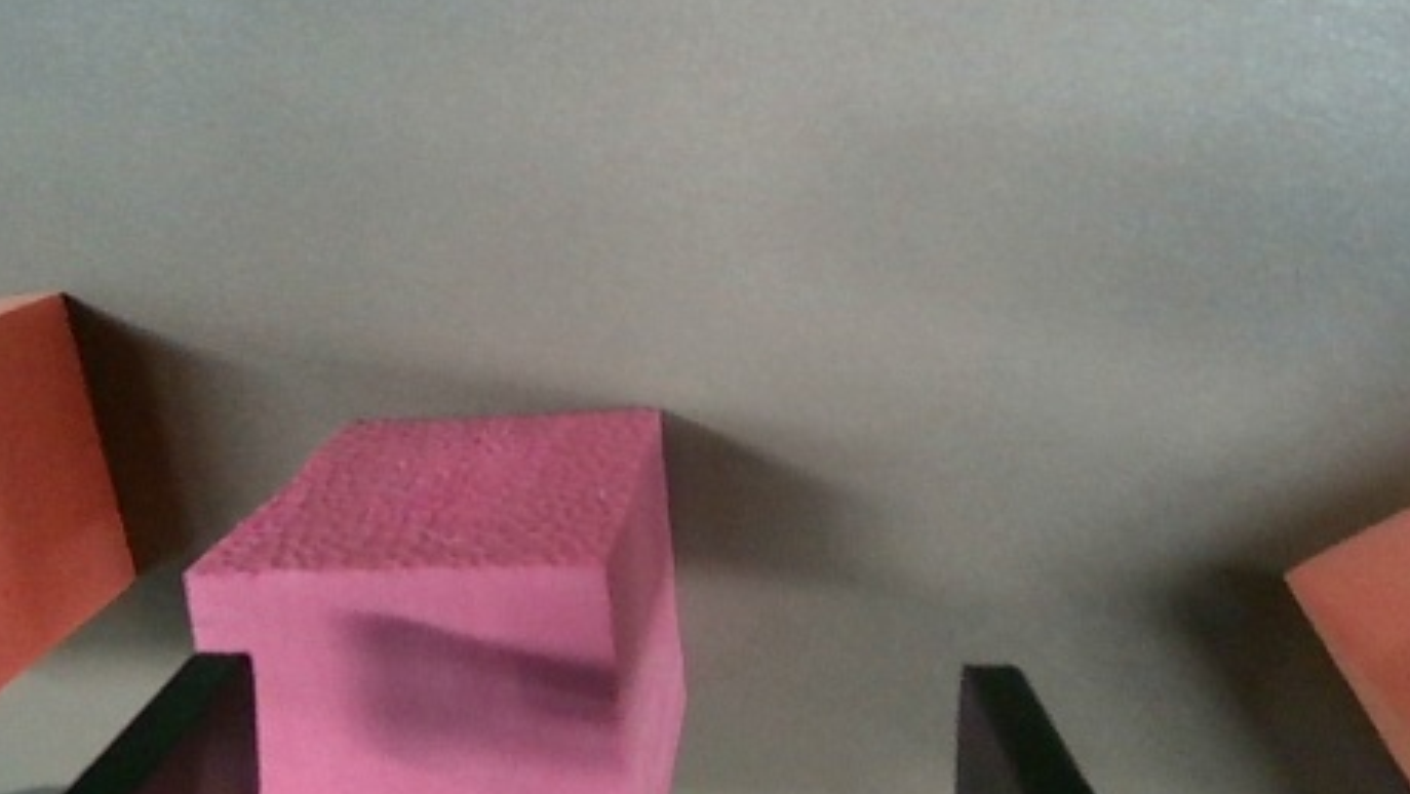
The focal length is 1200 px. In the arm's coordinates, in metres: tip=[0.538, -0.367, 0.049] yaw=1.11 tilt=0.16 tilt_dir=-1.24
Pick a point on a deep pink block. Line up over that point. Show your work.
Deep pink block: pixel (451, 598)
Where the gripper would land: (609, 725)
Error right in the image ≈ -0.020 m
Error up in the image ≈ 0.019 m
Image right, in the arm's axes = (cos(yaw), sin(yaw)) = (cos(1.11), sin(1.11)) = (0.445, 0.896)
Image up, in the arm's axes = (-sin(yaw), cos(yaw)) = (-0.896, 0.445)
Move = error right · image right + error up · image up = -0.020 · (0.445, 0.896) + 0.019 · (-0.896, 0.445) = (-0.026, -0.009) m
New position = tip + move = (0.538, -0.367) + (-0.026, -0.009) = (0.512, -0.376) m
Length of the move = √((-0.026)² + (-0.009)²) = 0.028 m
Lined up before the move (within 0.02 m)? 0.028 ≥ 0.02, so no
